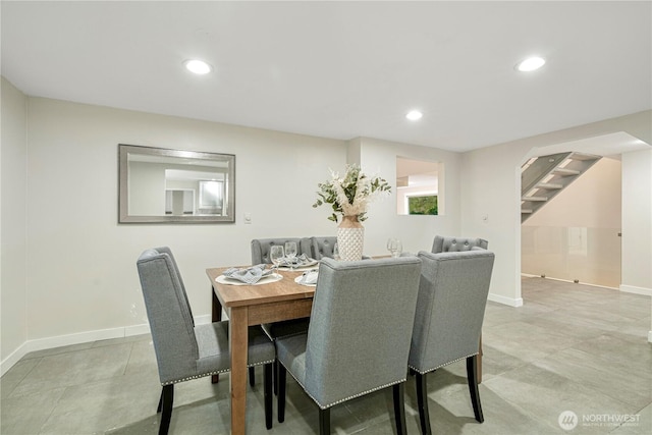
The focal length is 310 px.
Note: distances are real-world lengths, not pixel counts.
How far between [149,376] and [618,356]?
377 cm

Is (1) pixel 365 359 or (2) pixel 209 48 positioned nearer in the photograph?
(1) pixel 365 359

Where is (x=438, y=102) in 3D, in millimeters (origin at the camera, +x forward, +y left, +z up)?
(2758, -1012, 1035)

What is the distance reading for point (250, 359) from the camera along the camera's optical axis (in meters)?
1.62

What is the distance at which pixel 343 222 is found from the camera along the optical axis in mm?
2117

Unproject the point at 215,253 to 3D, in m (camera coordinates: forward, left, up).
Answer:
(3.35, 1.21, -0.39)

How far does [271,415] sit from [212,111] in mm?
2641

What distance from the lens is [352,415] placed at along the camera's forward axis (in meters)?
1.82

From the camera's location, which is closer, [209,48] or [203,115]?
[209,48]

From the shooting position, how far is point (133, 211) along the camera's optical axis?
2984 mm

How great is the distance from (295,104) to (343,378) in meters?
2.32

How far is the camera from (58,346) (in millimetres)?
2719

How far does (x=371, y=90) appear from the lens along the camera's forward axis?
8.23ft

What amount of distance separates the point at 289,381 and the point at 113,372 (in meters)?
1.33

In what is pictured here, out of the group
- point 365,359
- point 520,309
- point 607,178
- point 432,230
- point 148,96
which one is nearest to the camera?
point 365,359

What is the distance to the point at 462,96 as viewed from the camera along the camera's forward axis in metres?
2.61

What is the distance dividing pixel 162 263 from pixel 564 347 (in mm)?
3312

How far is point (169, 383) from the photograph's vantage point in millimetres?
1507

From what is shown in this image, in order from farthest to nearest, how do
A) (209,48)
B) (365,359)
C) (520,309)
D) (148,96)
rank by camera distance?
(520,309) > (148,96) > (209,48) > (365,359)

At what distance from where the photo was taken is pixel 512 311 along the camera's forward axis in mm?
3818

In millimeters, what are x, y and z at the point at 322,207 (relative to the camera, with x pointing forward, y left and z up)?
(4023, 47, 134)

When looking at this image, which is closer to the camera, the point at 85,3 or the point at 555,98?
the point at 85,3

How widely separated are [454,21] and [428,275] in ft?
4.40
